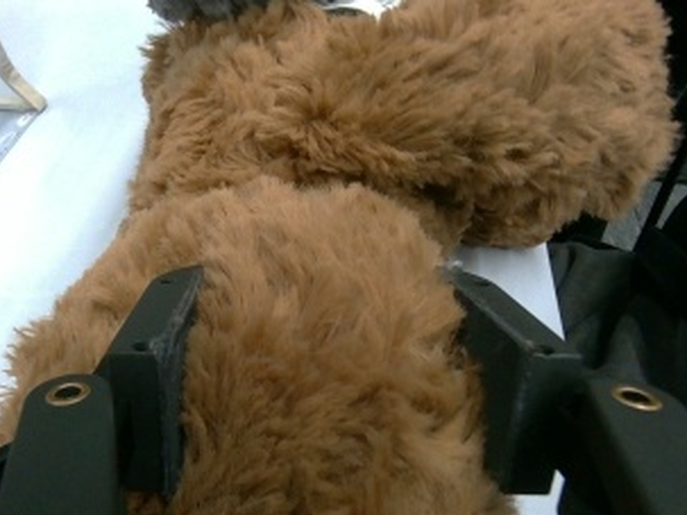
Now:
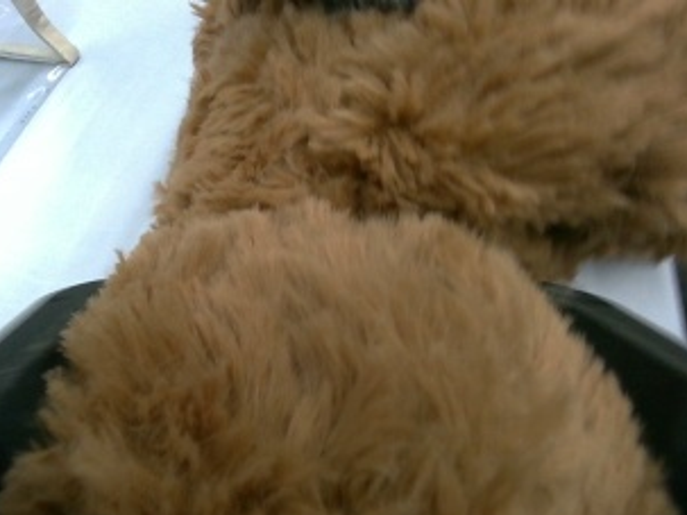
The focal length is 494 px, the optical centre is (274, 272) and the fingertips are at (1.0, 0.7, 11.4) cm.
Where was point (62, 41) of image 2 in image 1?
[31, 92]
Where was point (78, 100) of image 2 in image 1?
[46, 142]
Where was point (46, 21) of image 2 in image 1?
[17, 74]
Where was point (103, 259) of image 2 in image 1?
[76, 269]
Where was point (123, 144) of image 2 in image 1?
[88, 176]
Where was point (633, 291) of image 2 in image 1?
[517, 276]
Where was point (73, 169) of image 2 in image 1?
[49, 195]
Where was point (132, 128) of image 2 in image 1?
[96, 163]
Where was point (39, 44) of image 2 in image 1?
[10, 94]
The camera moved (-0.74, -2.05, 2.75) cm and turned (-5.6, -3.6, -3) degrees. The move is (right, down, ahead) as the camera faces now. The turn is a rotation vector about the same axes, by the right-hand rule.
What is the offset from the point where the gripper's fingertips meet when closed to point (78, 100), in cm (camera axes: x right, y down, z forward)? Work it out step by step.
Match in image 1: (46, 142)
Lens distortion: small
Without the rotation = (46, 142) rotated by (5.6, 3.6, 3) degrees = (84, 82)
Shift in y = 82 - 100 = -18 px
Pixels from centre = 82 - 272 = -190 px
Depth = (focal length * move down - pixels from centre * move ahead) / shift = (494 * (-2.05) - (-190) * 2.75) / (-18) = (-1012.7 - (-522.5)) / (-18) = -490.2 / (-18) = 27.2 cm
Right of the camera ≈ -10.9 cm
Down from the camera ≈ -9.5 cm
Offset = (right, down, depth) - fingertips = (-10.9, -9.5, 27.2) - (1.0, 0.7, 11.4) = (-11.9, -10.2, 15.8) cm
Is that point where the fingertips would close? no
